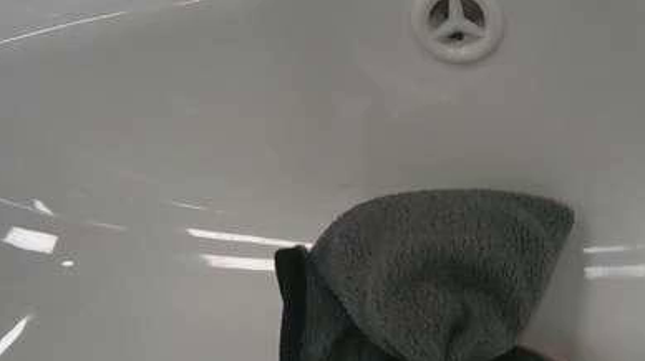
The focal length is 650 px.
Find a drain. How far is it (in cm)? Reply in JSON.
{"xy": [456, 20], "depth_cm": 19.9}
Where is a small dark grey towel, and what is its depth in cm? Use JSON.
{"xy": [420, 285], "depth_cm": 17.5}
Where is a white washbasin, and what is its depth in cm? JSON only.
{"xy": [115, 125], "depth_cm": 25.4}
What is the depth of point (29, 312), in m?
0.30
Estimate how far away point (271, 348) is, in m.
0.25
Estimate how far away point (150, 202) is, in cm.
26.4
